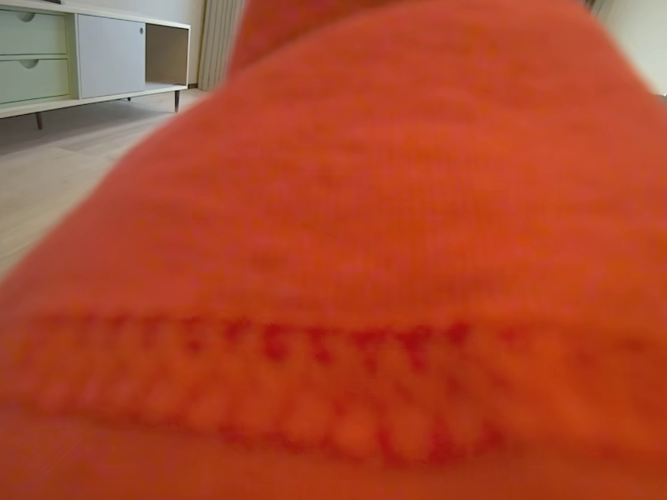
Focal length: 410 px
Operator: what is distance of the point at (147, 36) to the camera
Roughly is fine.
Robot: 2.06 meters
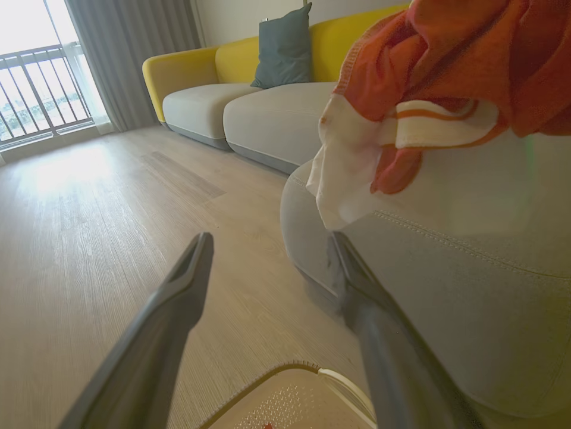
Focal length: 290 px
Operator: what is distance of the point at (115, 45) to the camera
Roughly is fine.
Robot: 3.00 meters
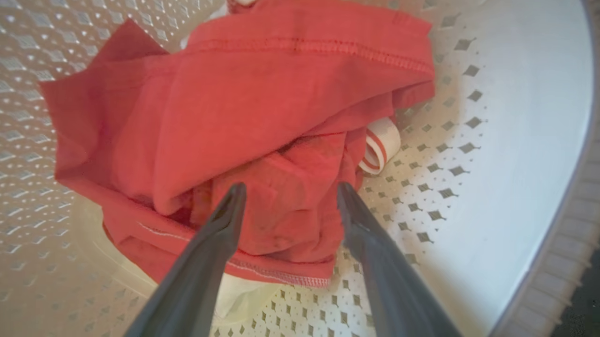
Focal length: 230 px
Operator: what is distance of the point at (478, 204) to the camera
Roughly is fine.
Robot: 0.10 meters
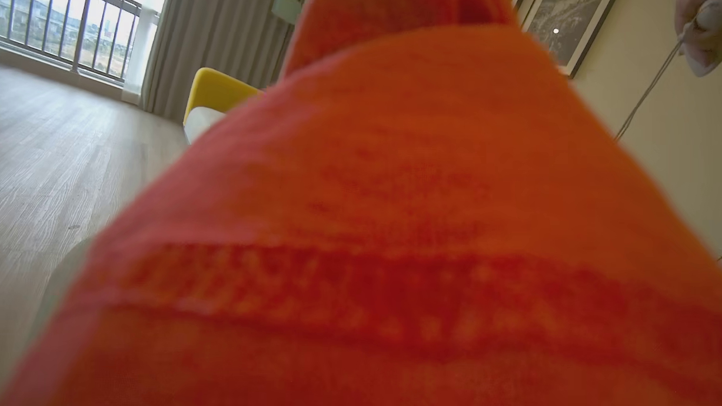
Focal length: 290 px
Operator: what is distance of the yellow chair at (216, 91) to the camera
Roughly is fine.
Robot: 2.64 meters
